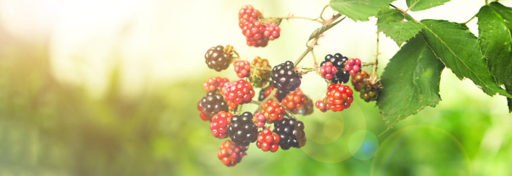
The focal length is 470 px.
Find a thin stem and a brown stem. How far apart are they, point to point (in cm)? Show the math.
Thin stem: pixel (316, 38), depth ≈ 29.0 cm
Brown stem: pixel (375, 63), depth ≈ 29.2 cm
Offset across the image ≈ 4.0 cm
Depth offset = 29.2 − 29.0 = 0.2 cm
Straight-line distance = √(offset across the image² + depth offset²) = √(4.0² + 0.2²) = 4.0 cm
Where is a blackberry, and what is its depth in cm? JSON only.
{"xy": [243, 129], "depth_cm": 29.0}
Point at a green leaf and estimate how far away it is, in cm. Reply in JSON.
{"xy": [409, 82], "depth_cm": 30.9}
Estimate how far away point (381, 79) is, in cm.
31.7
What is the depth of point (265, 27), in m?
0.32
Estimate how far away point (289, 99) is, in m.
0.31
